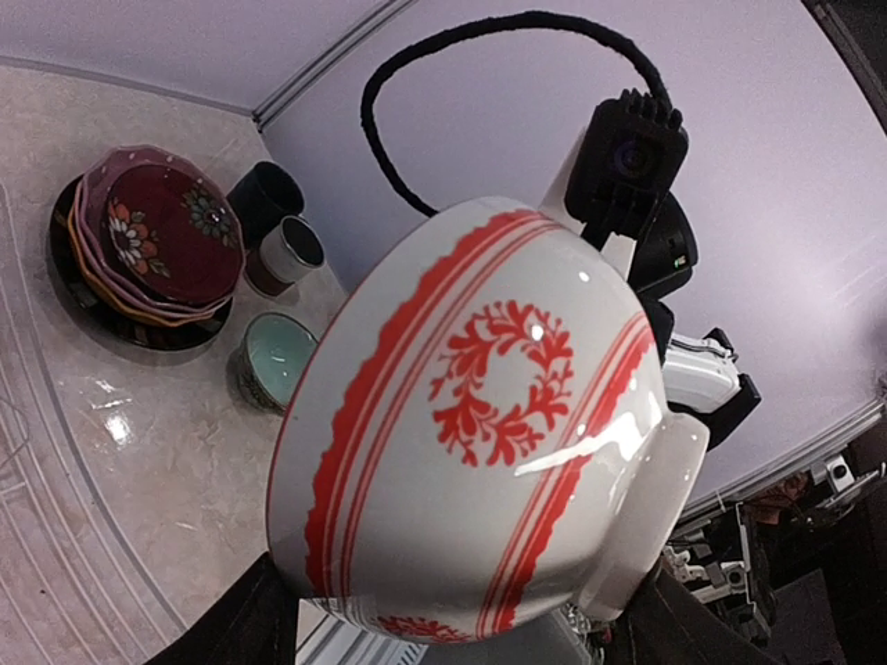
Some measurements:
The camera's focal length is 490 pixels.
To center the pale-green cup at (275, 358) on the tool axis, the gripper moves 7.1 inches to the left and 6.2 inches down.
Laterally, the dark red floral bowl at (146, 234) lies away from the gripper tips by 10.9 inches to the left.
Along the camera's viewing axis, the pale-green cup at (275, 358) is 19.9 inches out.
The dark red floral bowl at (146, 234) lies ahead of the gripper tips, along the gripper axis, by 13.0 inches.
